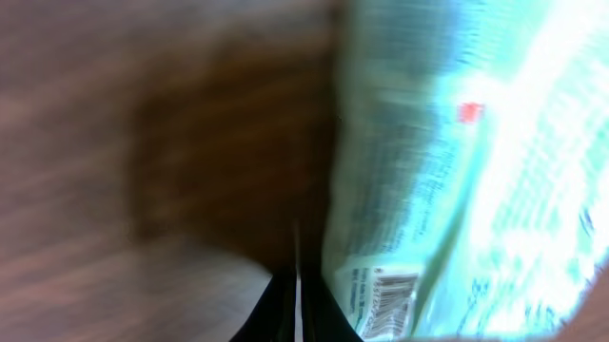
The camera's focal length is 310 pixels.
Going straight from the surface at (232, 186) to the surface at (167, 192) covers 0.018m.
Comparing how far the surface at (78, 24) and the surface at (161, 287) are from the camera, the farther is the surface at (161, 287).
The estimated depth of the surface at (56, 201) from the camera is 0.085m.
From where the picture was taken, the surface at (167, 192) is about 0.088m away.
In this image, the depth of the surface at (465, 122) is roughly 0.091m.
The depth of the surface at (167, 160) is 0.085m.
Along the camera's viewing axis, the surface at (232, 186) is 0.090m out.
